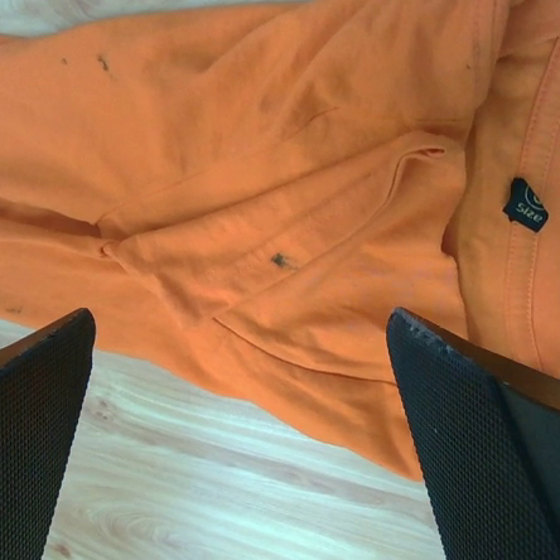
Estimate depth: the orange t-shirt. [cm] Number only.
23.9
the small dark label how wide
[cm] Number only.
1.5
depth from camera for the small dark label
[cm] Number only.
19.2
